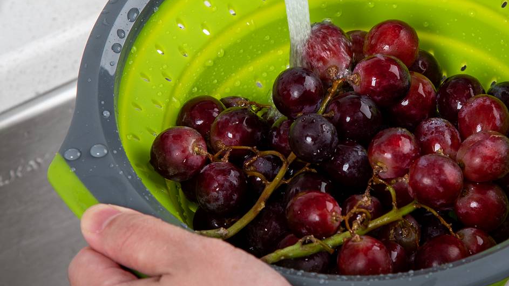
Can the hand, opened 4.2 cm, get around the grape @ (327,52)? yep
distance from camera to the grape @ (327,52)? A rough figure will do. 55 cm
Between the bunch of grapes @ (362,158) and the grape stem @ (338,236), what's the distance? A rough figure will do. 5 cm
